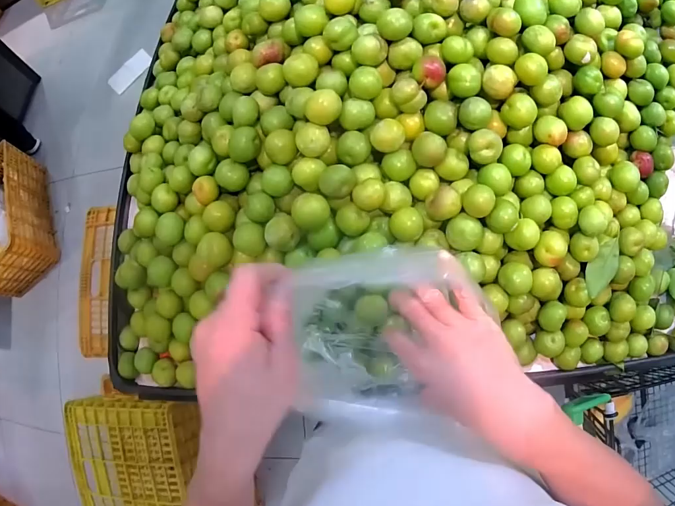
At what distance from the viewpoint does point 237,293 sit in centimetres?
24.9

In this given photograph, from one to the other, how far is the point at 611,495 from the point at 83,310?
3.776 feet

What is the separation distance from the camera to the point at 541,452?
0.858 feet

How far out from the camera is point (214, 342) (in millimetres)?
243

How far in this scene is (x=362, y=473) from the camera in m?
0.29

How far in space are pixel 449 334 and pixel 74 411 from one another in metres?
1.05

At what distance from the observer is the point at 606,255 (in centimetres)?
42.1

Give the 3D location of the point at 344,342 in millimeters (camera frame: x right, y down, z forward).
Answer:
(7, 98, 443)

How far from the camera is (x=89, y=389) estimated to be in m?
1.52

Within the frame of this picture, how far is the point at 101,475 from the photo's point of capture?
0.83m

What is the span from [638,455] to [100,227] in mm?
1720

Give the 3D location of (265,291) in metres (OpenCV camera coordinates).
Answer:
(-0.048, 0.025, 0.267)

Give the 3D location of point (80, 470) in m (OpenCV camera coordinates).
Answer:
(-0.748, 0.553, 0.841)

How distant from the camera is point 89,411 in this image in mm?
880

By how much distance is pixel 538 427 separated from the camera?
265mm
